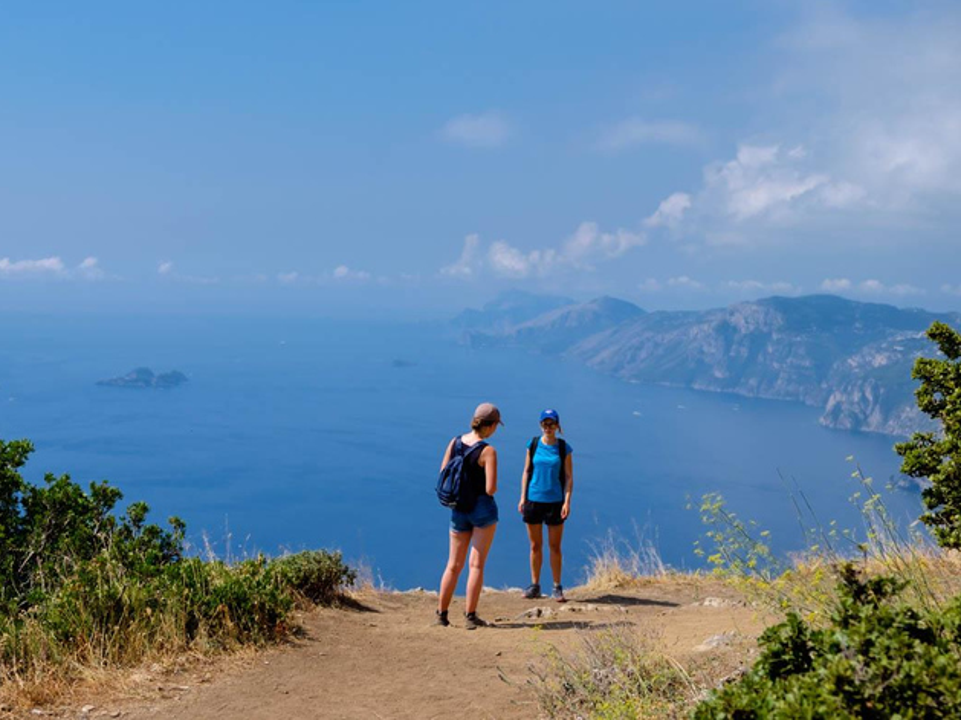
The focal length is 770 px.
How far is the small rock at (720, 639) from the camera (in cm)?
567.2
